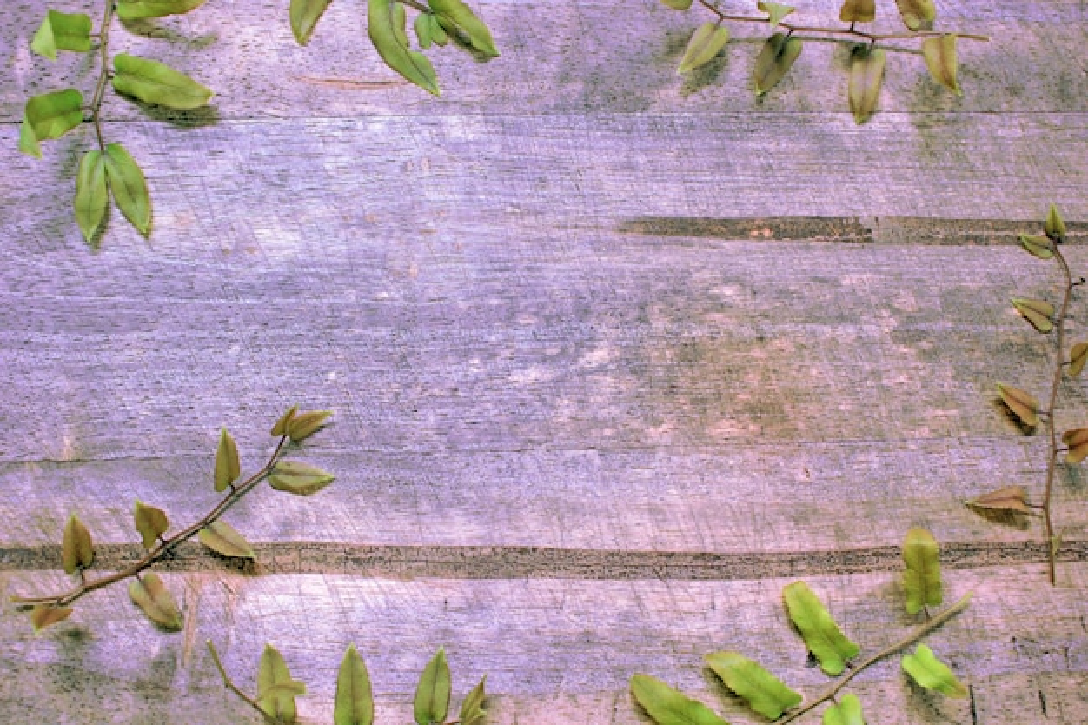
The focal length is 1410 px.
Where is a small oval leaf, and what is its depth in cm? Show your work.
Pixel: (299, 477)
Edge pixels: (270, 475), (332, 480)
Apparent span = sqrt((332 - 270)^2 + (480 - 475)^2) = 62 px
Actual span: about 2.7 cm
Distance from the camera = focal length * actual span / apparent span = 1410 * 2.7 / 62 = 61.4 cm
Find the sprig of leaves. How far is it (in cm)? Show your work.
Pixel: (1029, 405)
Edge pixels: (1050, 579), (1057, 207)
Apparent span = sqrt((1057 - 1050)^2 + (579 - 207)^2) = 372 px
Actual span: about 16.6 cm
Distance from the camera = focal length * actual span / apparent span = 1410 * 16.6 / 372 = 62.9 cm
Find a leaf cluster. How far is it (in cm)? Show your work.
Pixel: (200, 531)
Edge pixels: (33, 625), (329, 412)
Apparent span = sqrt((329 - 33)^2 + (625 - 412)^2) = 365 px
Actual span: about 15.3 cm
Distance from the camera = focal length * actual span / apparent span = 1410 * 15.3 / 365 = 59.1 cm
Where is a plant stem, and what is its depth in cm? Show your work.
Pixel: (162, 545)
Edge pixels: (19, 604), (284, 444)
Apparent span = sqrt((284 - 19)^2 + (604 - 444)^2) = 310 px
Actual span: about 13.0 cm
Distance from the camera = focal length * actual span / apparent span = 1410 * 13.0 / 310 = 59.1 cm
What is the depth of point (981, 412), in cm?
63.2
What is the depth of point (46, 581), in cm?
59.1
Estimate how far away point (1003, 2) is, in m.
0.679
